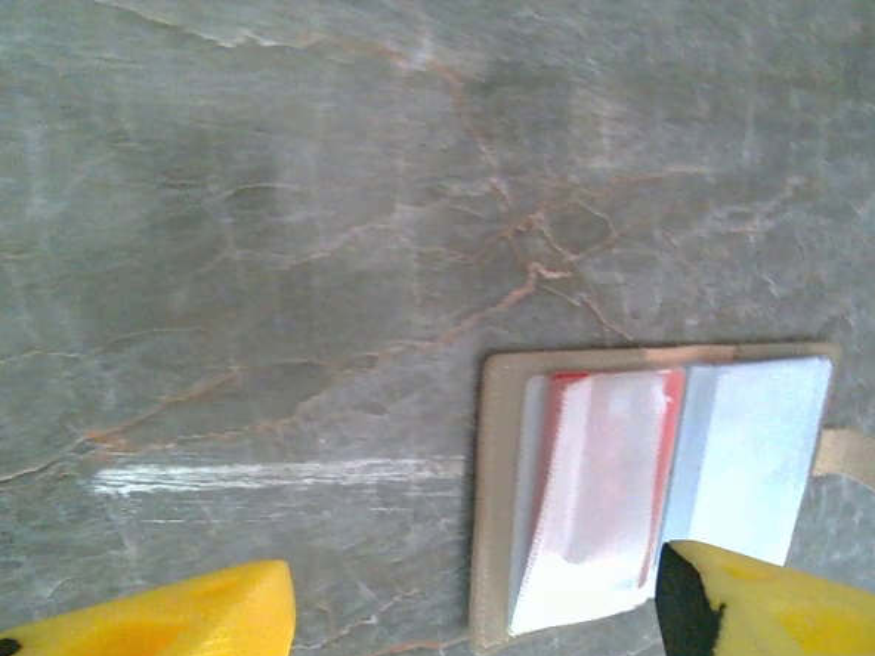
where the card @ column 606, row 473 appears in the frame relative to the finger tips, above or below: above
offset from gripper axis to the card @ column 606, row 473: right: 5 cm, then down: 5 cm
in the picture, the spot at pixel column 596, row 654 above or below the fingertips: below
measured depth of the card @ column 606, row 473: 20 cm
